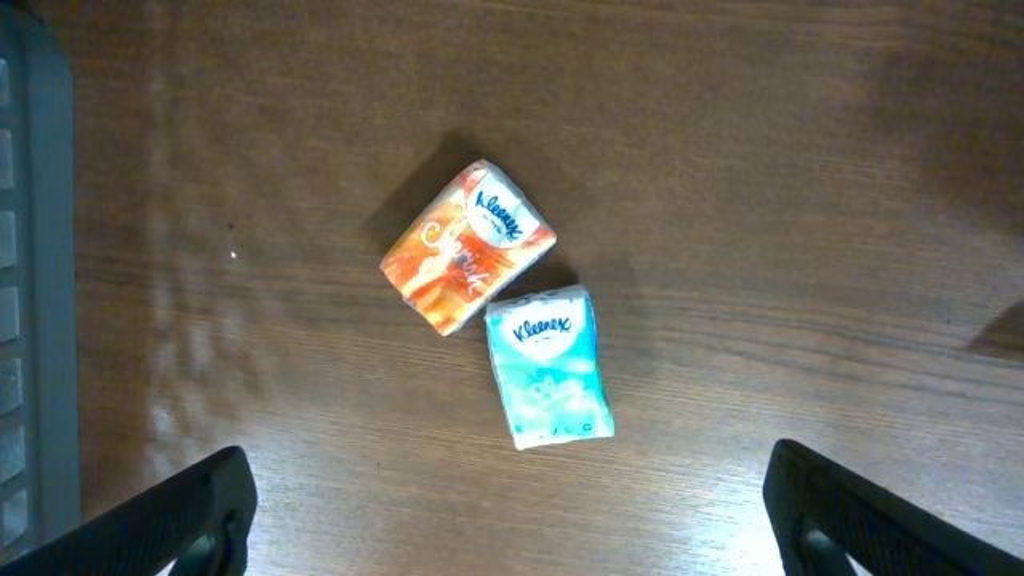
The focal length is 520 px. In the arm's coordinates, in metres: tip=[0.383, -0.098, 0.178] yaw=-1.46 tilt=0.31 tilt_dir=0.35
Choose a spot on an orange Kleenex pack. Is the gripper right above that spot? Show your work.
Orange Kleenex pack: pixel (477, 237)
Spot straight below the gripper: (536, 308)
Error right in the image ≈ -0.029 m
Error up in the image ≈ 0.033 m
Image right, in the arm's axes = (cos(yaw), sin(yaw)) = (cos(-1.46), sin(-1.46)) = (0.111, -0.994)
Image up, in the arm's axes = (-sin(yaw), cos(yaw)) = (0.994, 0.111)
Move = error right × image right + error up × image up = -0.029 × (0.111, -0.994) + 0.033 × (0.994, 0.111) = (0.030, 0.032) m
Goal = tip + move = (0.383, -0.098) + (0.030, 0.032) = (0.413, -0.066) m
Distance to move = √(0.030² + 0.032²) = 0.044 m
Lined up (within 0.02 m)? 0.044 ≥ 0.02, so no
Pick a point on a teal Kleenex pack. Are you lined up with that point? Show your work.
Teal Kleenex pack: pixel (541, 327)
Spot straight below the gripper: (536, 308)
Error right in the image ≈ 0.002 m
Error up in the image ≈ -0.008 m
Image right, in the arm's axes = (cos(yaw), sin(yaw)) = (cos(-1.46), sin(-1.46)) = (0.111, -0.994)
Image up, in the arm's axes = (-sin(yaw), cos(yaw)) = (0.994, 0.111)
Move = error right × image right + error up × image up = 0.002 × (0.111, -0.994) + (-0.008) × (0.994, 0.111) = (-0.008, -0.003) m
Goal = tip + move = (0.383, -0.098) + (-0.008, -0.003) = (0.375, -0.101) m
Distance to move = √((-0.008)² + (-0.003)²) = 0.009 m
Lined up (within 0.02 m)? 0.009 < 0.02, so yes
